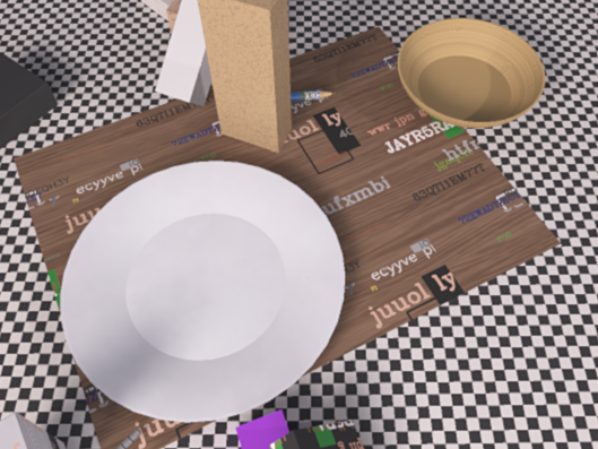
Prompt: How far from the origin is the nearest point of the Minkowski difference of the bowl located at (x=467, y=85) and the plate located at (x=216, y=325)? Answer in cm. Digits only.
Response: 16.2

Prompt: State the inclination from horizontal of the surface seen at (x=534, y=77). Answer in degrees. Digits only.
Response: 59

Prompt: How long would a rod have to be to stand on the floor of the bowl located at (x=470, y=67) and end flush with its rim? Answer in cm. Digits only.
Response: 3.5

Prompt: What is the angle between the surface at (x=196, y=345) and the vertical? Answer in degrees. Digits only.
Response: 90

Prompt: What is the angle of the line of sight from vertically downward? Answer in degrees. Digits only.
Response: 30

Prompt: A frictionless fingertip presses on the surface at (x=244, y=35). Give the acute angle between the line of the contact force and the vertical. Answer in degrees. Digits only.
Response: 90

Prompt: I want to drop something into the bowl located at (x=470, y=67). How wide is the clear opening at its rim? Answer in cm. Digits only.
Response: 16.2

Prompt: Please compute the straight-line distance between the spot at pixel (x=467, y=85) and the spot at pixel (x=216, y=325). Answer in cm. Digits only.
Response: 40.4

